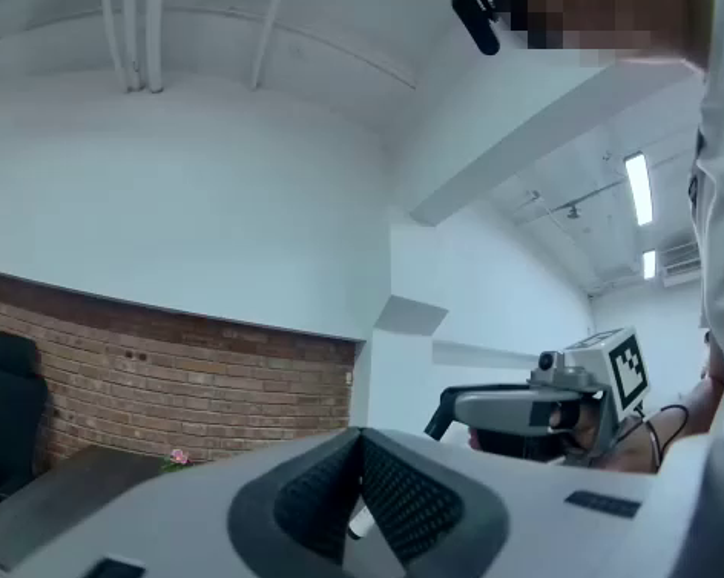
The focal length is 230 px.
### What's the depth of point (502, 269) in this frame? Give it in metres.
2.064

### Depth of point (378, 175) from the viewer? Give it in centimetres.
160.1

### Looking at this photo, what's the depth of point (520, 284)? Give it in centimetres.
218.2

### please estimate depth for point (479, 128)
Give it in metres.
0.945

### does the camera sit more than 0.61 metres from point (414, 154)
Yep

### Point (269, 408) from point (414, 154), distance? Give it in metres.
1.695

